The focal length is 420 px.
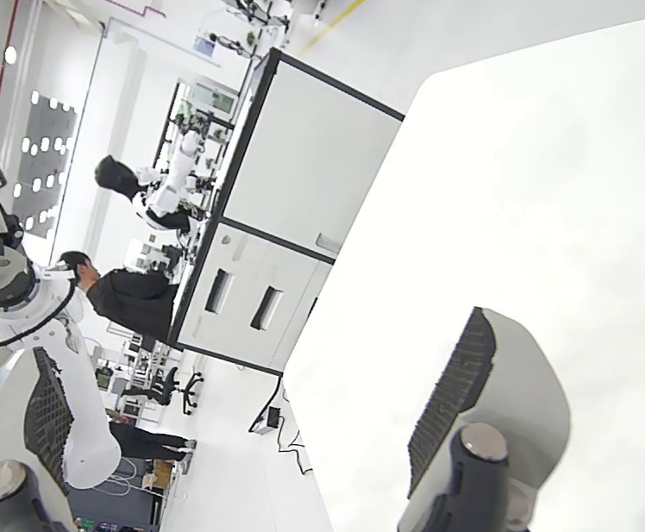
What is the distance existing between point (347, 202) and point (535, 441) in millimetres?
1003

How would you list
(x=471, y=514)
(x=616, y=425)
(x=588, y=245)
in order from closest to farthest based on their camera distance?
(x=471, y=514), (x=616, y=425), (x=588, y=245)

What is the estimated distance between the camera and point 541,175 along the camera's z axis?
42.4 cm

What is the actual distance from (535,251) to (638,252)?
9.0 centimetres

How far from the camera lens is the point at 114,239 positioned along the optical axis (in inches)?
219.40

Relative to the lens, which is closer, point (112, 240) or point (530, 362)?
point (530, 362)

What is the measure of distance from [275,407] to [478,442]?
2.569 m

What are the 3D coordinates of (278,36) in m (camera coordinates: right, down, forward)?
(-0.584, -2.834, 5.434)

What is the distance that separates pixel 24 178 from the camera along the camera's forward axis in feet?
16.978

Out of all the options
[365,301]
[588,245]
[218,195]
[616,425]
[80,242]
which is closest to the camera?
[616,425]

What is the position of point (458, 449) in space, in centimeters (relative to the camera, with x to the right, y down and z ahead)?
(2.4, 3.3, 7.3)

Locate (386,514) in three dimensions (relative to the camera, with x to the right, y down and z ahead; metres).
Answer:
(0.067, 0.261, 0.416)

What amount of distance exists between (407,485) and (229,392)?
3365mm

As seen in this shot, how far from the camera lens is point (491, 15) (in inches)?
77.97

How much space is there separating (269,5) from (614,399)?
593.4 cm

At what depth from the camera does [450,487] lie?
0.225 ft

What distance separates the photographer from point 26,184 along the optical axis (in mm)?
5197

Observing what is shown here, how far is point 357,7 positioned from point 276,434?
3.757 meters

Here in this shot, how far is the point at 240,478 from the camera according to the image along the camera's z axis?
2.602 meters

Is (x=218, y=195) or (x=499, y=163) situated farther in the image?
(x=218, y=195)

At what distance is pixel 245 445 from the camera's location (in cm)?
273.3

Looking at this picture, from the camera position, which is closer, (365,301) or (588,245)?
(588,245)

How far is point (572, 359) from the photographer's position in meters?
0.322
